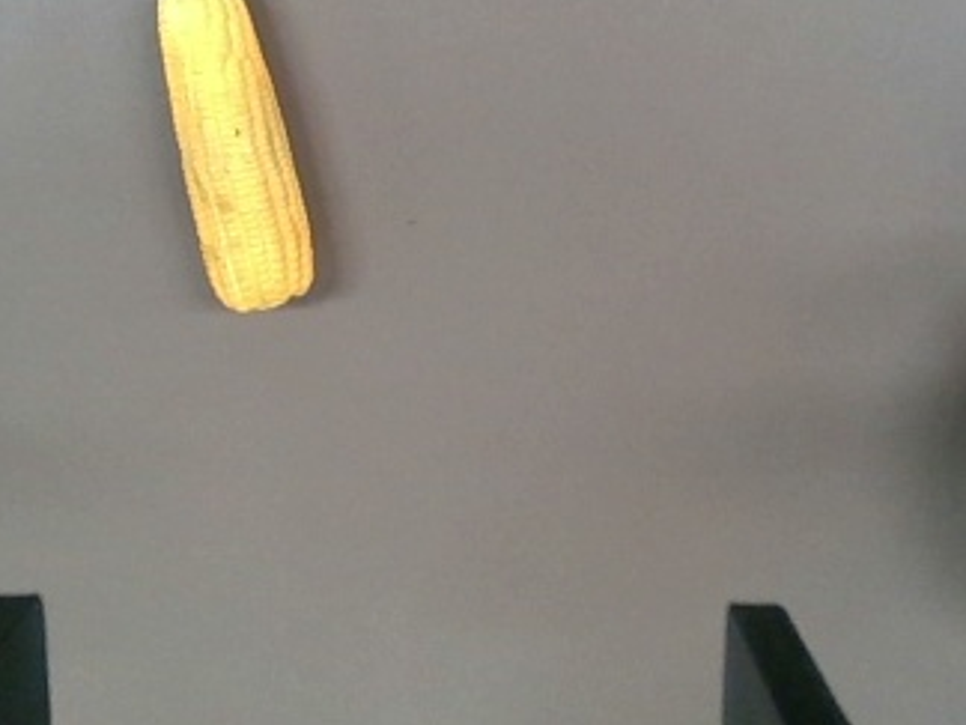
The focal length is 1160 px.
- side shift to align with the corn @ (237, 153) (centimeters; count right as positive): -9.2
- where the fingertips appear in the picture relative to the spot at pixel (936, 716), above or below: above
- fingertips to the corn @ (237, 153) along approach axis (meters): 0.368
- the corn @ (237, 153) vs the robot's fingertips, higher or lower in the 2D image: higher
